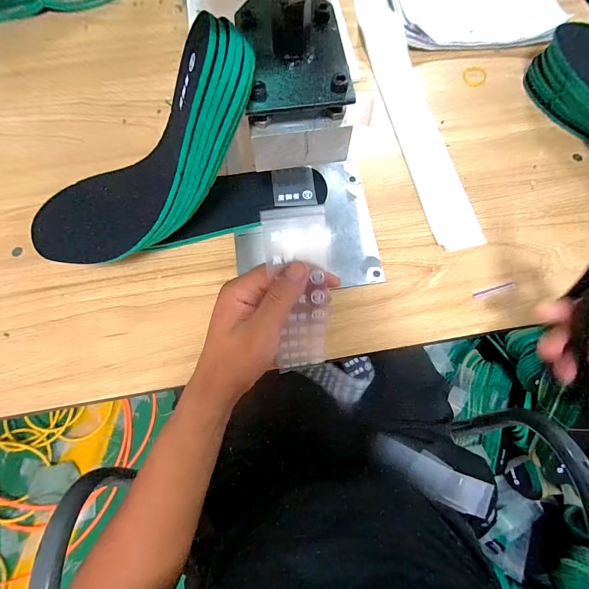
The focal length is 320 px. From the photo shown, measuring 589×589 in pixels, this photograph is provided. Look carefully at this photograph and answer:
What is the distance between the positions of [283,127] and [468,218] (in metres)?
0.220

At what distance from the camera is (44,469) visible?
1027 millimetres

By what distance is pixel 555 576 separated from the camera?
73.7 centimetres

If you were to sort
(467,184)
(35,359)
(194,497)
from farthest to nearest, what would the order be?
(467,184), (35,359), (194,497)

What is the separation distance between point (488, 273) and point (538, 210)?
10.0cm

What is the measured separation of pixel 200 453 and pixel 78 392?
135 millimetres

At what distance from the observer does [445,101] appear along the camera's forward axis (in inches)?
14.94

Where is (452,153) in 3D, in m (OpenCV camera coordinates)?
(0.180, -0.160, 0.356)

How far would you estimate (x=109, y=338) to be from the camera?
0.974 feet

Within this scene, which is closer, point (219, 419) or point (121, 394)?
point (219, 419)

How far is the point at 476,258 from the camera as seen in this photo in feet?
1.043

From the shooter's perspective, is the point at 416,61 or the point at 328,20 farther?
the point at 416,61

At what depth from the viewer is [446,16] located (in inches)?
16.29

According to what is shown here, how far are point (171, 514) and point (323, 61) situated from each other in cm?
35.7

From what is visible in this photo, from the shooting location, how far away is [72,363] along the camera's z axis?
11.55 inches

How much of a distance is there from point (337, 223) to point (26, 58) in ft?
1.499

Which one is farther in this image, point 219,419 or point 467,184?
point 467,184

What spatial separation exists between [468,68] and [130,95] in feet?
1.408

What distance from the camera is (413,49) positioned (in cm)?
39.3

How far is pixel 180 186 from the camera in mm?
240

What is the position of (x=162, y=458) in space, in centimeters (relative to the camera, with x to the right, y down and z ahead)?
(-9.8, 12.2, 23.9)

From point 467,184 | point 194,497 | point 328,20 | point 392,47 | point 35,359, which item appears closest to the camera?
point 328,20

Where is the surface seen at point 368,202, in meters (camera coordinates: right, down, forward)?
(0.079, -0.099, 0.336)
